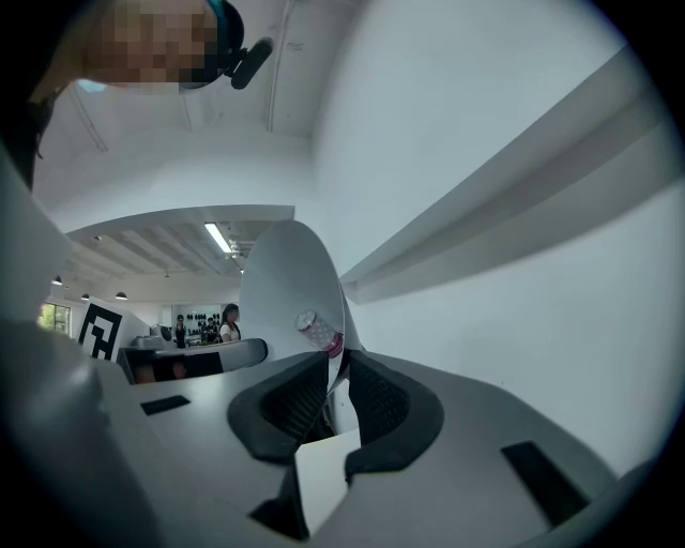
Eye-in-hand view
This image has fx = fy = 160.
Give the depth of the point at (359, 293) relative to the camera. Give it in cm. 98
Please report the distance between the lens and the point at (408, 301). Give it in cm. 60
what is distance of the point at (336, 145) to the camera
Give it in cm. 78
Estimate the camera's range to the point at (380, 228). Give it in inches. 19
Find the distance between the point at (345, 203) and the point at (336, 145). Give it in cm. 41
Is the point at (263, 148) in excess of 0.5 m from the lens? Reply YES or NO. YES.
